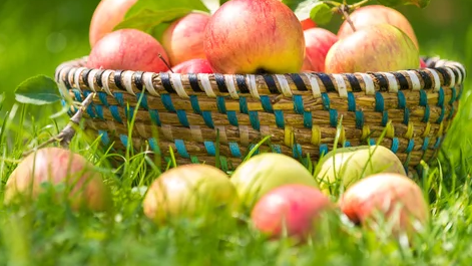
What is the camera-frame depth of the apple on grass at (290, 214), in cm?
181.4
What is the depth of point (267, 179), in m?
1.863
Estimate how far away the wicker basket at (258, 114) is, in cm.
194.7
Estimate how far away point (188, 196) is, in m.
1.840
